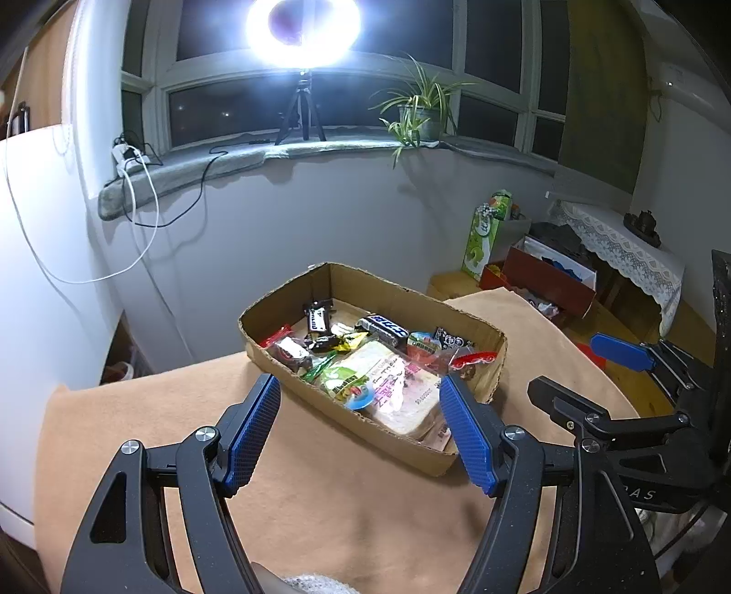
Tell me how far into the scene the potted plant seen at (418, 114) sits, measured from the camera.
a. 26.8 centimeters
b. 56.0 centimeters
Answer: b
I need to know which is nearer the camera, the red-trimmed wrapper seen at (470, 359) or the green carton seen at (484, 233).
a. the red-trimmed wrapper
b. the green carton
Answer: a
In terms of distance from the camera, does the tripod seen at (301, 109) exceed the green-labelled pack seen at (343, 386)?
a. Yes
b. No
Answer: a
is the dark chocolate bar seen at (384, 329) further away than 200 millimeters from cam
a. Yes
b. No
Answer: a
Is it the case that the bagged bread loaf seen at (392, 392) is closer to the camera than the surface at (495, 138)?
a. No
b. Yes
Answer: b
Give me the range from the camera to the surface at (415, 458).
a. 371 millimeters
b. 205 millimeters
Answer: b
